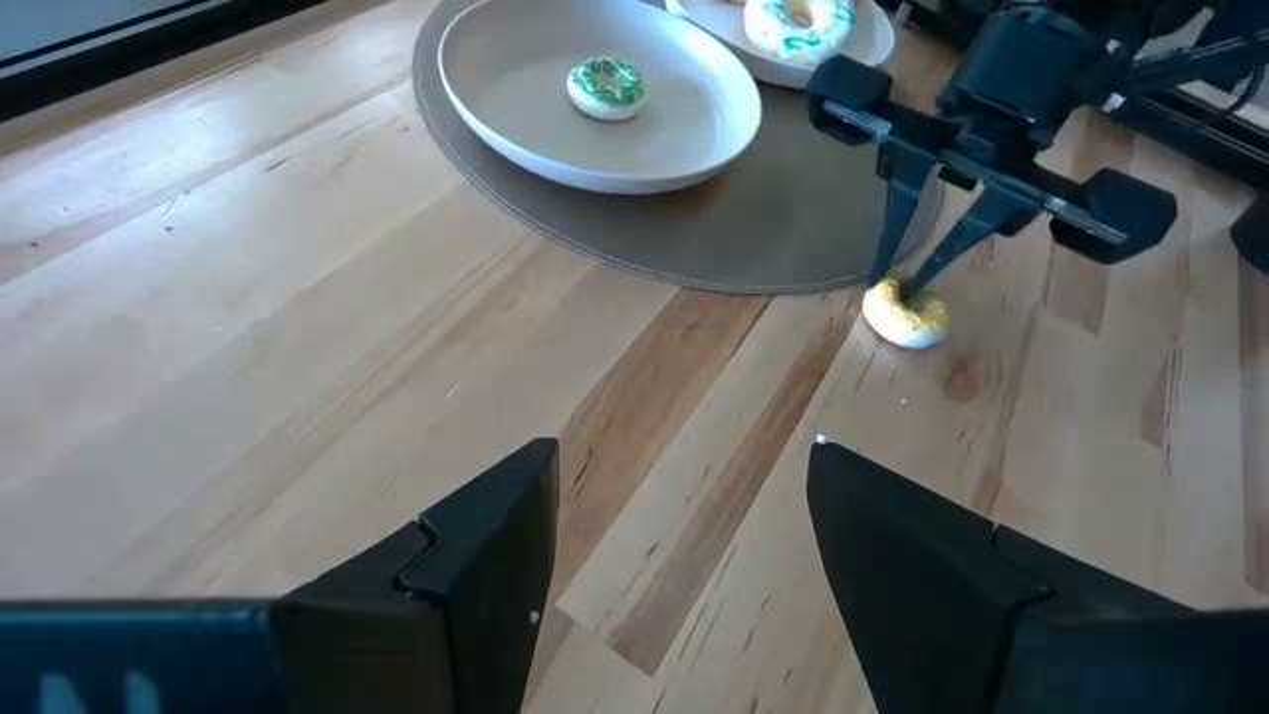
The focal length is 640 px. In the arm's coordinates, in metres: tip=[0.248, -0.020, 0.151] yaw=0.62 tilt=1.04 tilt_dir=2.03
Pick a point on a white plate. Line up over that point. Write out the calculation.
White plate: pixel (512, 42)
Where the gripper would land: (556, 683)
Offset right in the image ≈ -0.065 m
Offset up in the image ≈ 0.373 m
Image right, in the arm's axes = (cos(yaw), sin(yaw)) = (cos(0.62), sin(0.62)) = (0.814, 0.581)
Image up, in the arm's axes = (-sin(yaw), cos(yaw)) = (-0.581, 0.814)
Move = offset right × image right + offset up × image up = -0.065 × (0.814, 0.581) + 0.373 × (-0.581, 0.814) = (-0.270, 0.266) m
Target = tip + move = (0.248, -0.020) + (-0.270, 0.266) = (-0.022, 0.246) m
Length of the move = √((-0.270)² + 0.266²) = 0.379 m
Already lined up (within 0.02 m)? 0.379 ≥ 0.02, so no
